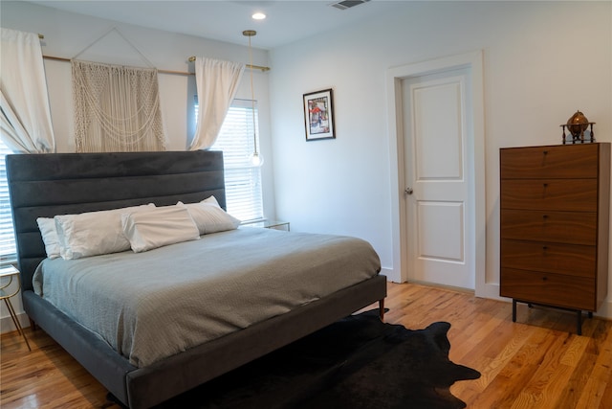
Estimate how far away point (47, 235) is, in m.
3.19
